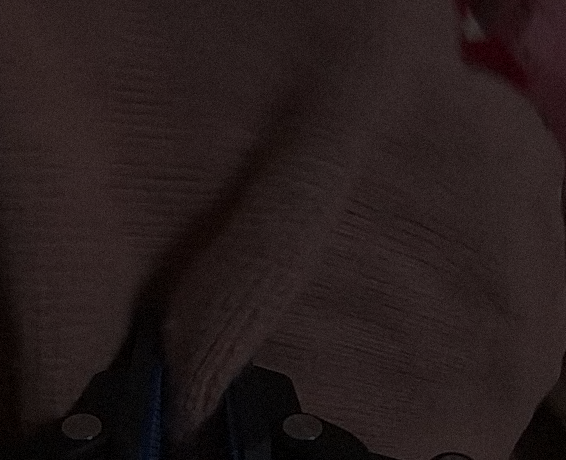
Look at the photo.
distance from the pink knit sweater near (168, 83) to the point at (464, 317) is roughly 98 mm
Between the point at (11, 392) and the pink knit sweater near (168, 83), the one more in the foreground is the point at (11, 392).
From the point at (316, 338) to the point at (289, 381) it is 23 mm.
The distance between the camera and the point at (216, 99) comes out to 113 mm.
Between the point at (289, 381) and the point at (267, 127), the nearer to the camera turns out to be the point at (289, 381).
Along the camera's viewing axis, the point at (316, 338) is 113 mm out.
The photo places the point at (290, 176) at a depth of 105 mm.
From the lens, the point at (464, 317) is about 130 mm away.
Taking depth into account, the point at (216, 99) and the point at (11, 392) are 79 mm apart.
